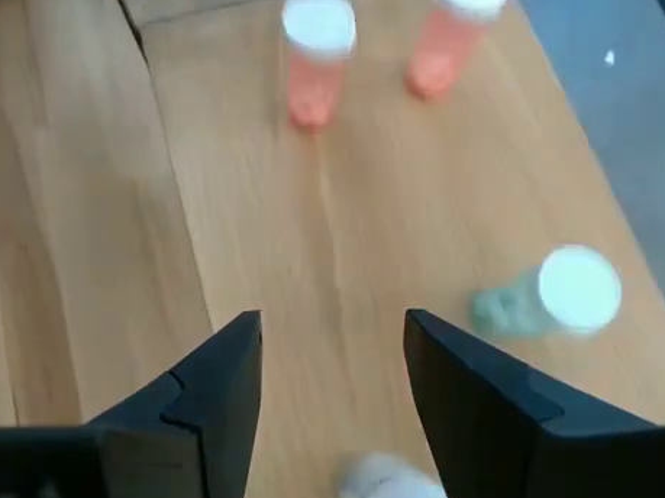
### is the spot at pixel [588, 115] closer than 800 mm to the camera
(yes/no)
No.

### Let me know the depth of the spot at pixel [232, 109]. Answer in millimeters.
222

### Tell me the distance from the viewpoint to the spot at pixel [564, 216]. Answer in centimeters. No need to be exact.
23

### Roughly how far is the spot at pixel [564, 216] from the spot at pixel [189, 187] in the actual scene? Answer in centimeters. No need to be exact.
17

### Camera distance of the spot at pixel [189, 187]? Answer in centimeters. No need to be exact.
21

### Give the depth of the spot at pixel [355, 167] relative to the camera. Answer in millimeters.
222

